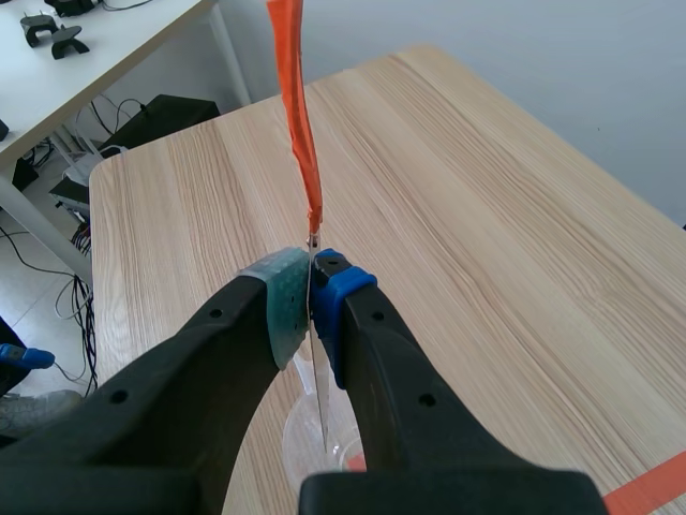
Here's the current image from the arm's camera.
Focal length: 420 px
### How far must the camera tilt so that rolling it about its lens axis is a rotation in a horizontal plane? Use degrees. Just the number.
38

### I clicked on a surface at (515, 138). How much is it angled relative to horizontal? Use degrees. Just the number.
0

